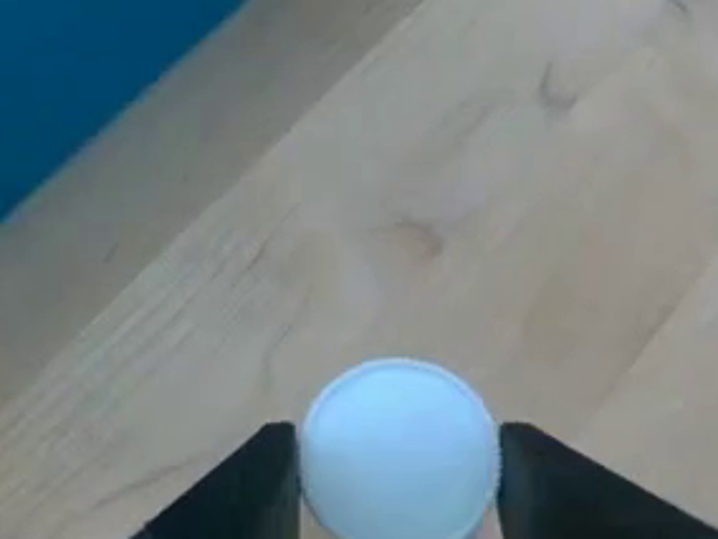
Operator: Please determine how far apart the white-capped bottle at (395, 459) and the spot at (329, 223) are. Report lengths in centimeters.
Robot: 9.2 cm
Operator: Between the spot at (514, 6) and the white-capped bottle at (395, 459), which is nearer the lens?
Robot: the white-capped bottle at (395, 459)
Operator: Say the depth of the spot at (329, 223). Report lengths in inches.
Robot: 7.4 in
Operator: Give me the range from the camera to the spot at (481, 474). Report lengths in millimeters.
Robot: 101 mm
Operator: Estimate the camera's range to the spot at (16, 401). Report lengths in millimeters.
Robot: 168 mm
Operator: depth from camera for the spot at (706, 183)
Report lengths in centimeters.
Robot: 19.4 cm
